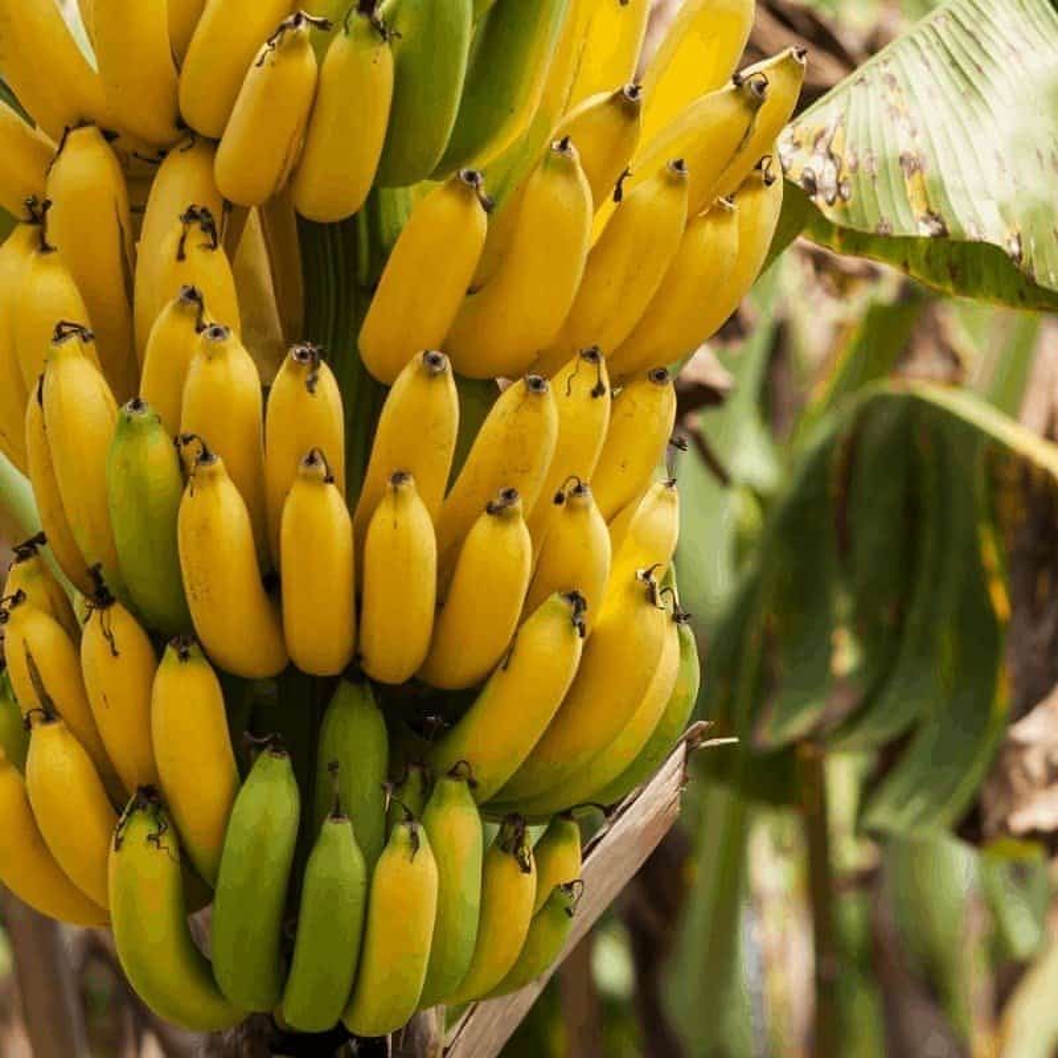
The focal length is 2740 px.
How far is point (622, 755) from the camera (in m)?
1.353
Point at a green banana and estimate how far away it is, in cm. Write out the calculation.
Pixel: (255, 885)
Edges: (242, 1004), (274, 745)
Apparent span = √((274 - 242)² + (1004 - 745)²) = 261 px
True span ≈ 12.0 cm
Depth = focal length · true span / apparent span = 2740 · 12.0 / 261 = 126.0 cm
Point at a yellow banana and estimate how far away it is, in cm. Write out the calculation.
Pixel: (95, 245)
Edges: (74, 128), (124, 398)
Apparent span = √((124 - 74)² + (398 - 128)²) = 275 px
True span ≈ 13.0 cm
Depth = focal length · true span / apparent span = 2740 · 13.0 / 275 = 129.5 cm
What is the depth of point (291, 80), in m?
1.251
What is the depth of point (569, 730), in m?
1.326
